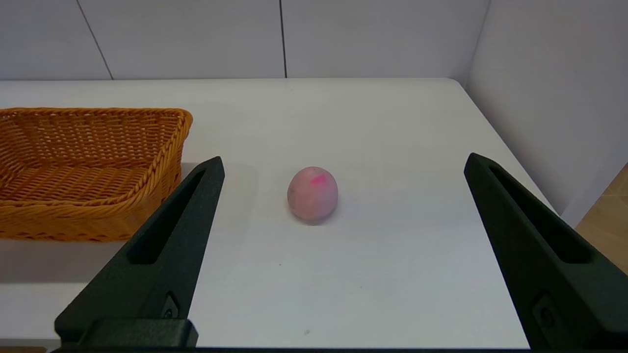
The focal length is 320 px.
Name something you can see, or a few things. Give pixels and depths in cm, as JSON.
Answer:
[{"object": "basket", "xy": [88, 172], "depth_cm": 42.8}, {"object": "peach", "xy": [312, 194], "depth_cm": 32.6}]

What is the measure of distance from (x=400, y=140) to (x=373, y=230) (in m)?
0.194

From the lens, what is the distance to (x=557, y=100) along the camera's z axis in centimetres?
40.4

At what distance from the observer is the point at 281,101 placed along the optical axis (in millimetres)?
606

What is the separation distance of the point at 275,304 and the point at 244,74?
0.544 metres

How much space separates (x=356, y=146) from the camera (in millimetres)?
479

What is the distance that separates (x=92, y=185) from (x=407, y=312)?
40.7cm

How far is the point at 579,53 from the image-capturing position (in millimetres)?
372

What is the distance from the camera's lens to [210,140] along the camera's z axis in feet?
1.642

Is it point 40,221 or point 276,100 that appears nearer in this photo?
point 40,221

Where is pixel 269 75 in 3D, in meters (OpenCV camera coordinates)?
(-0.098, -0.224, 0.691)

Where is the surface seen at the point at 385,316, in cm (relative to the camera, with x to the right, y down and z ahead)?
(6.2, 11.9, 27.2)

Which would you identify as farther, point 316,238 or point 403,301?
point 316,238

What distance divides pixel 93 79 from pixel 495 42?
0.835m

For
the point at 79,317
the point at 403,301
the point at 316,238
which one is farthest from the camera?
the point at 316,238

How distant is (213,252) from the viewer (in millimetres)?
330

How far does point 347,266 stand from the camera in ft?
1.026

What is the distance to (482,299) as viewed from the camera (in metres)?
0.282
